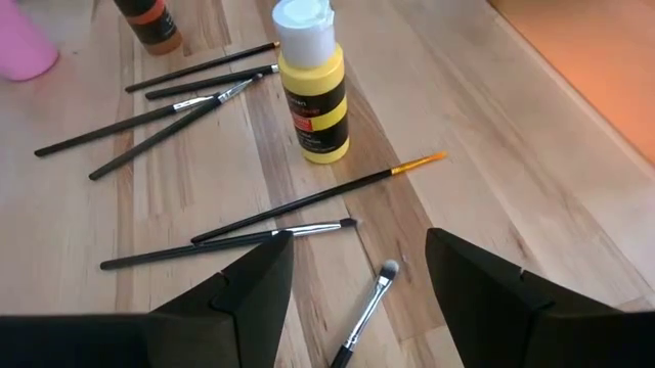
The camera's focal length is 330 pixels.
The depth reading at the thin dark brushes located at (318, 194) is 21 cm.
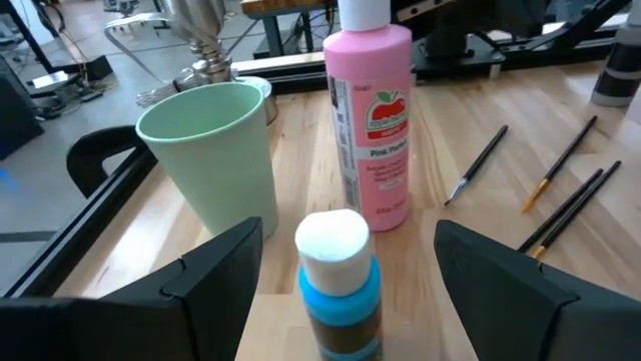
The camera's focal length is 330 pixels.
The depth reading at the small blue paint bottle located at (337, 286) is 12 cm.
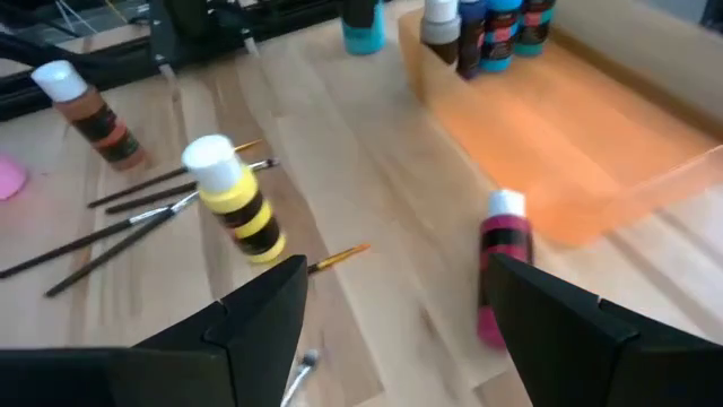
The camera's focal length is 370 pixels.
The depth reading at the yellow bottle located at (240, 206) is 22 cm.
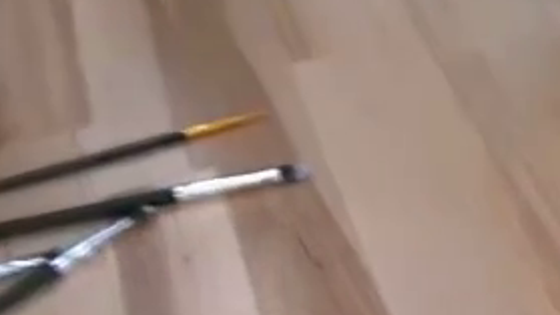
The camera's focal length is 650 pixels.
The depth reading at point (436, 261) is 24 cm.
